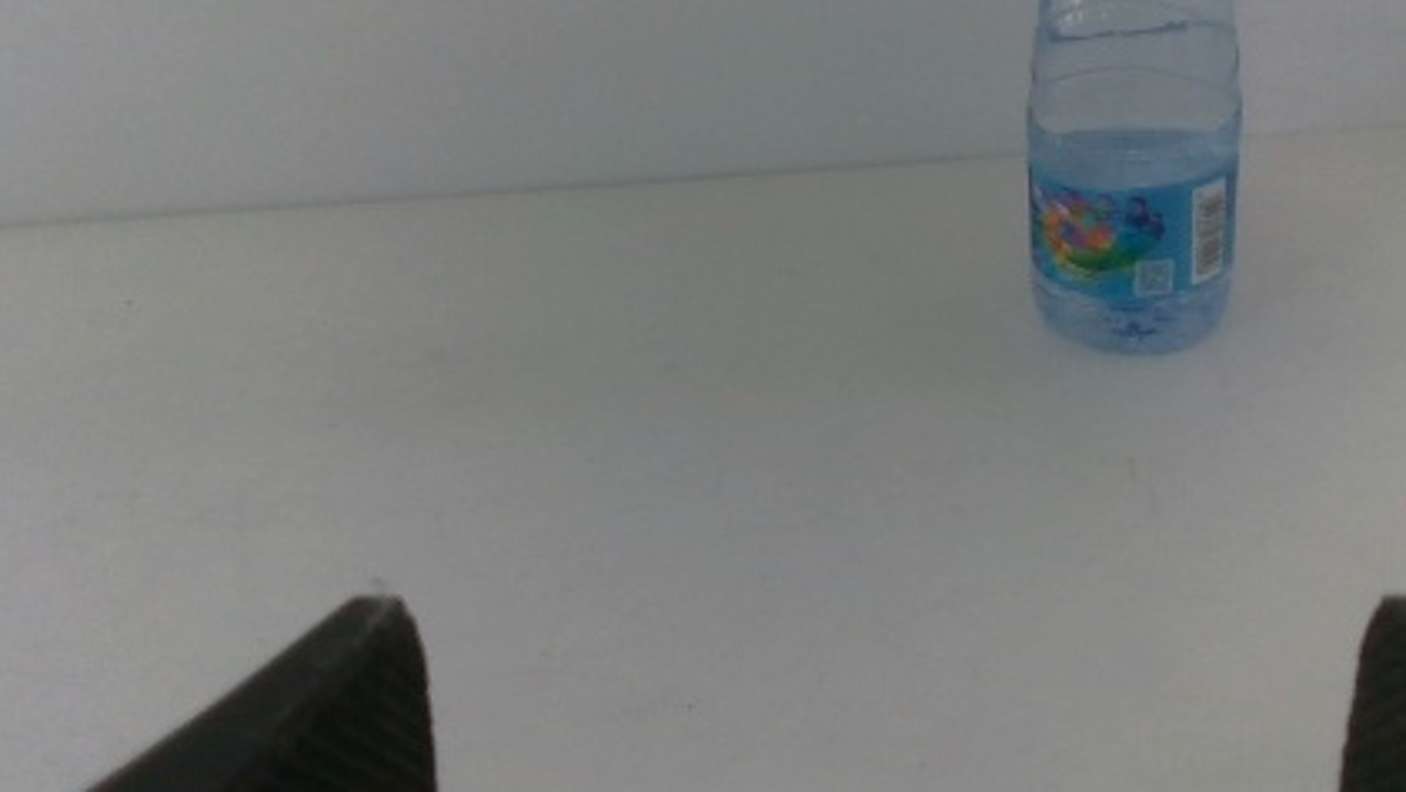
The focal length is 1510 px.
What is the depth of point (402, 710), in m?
0.11
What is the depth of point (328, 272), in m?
0.60
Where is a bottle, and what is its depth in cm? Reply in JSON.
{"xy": [1130, 111], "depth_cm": 45.2}
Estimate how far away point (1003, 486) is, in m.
0.43
